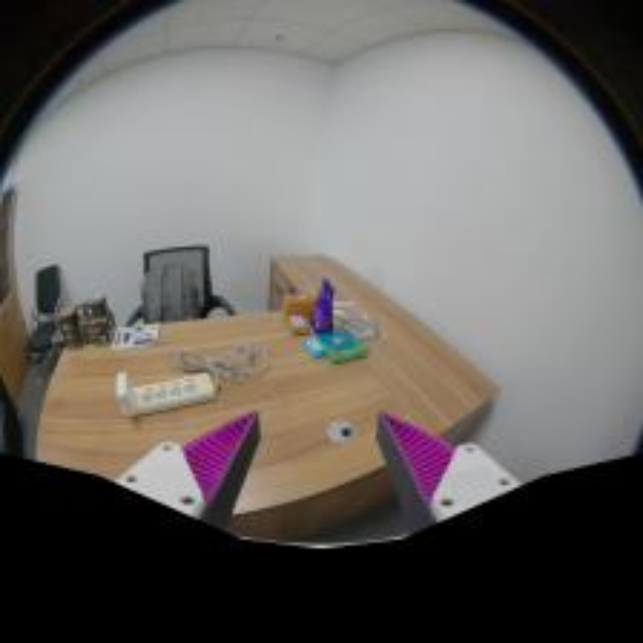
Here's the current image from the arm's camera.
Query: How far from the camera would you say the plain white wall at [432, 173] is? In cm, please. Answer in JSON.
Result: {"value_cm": 96.3}
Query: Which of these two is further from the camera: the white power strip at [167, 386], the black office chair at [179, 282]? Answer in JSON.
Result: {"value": "black office chair"}
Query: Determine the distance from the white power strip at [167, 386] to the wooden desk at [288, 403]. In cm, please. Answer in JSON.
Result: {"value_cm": 32.3}
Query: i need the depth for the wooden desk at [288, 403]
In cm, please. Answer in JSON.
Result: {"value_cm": 62.5}
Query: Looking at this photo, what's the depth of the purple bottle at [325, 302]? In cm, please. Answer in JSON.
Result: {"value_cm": 88.4}
